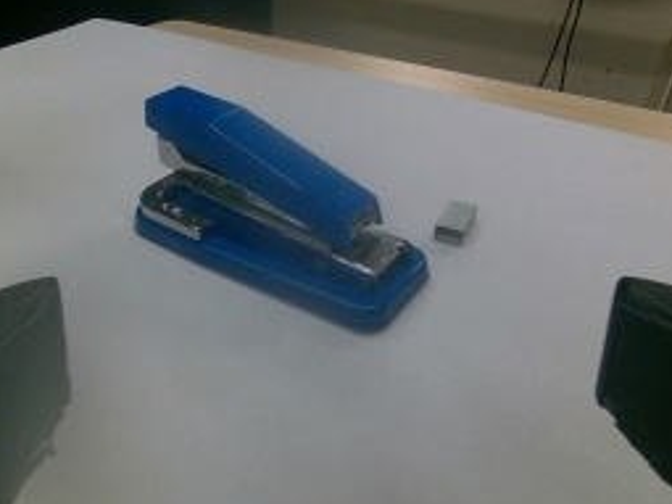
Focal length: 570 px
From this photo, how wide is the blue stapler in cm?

5.7 cm.

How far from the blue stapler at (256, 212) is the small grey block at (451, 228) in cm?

8.5 cm.

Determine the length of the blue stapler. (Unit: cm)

13.0 cm.

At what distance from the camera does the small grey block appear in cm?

24.9 cm.

